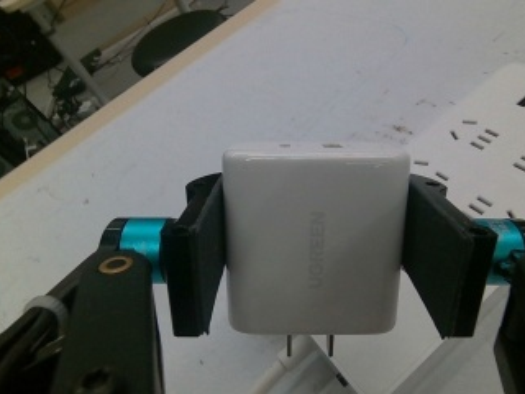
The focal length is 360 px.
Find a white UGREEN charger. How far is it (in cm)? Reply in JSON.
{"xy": [315, 194], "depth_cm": 7.9}
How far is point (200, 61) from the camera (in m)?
0.407
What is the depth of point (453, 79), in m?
0.280
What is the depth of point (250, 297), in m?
0.090
